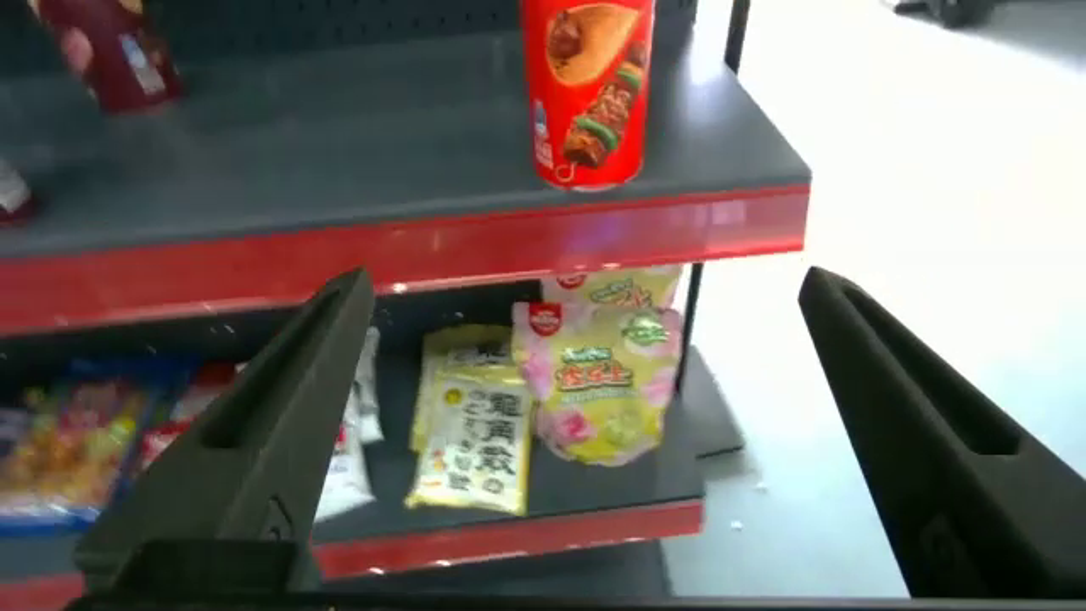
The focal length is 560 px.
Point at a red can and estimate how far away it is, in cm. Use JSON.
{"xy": [586, 36], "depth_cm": 25.4}
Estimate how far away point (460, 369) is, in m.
0.740
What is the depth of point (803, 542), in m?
1.143
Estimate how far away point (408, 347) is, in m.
0.806
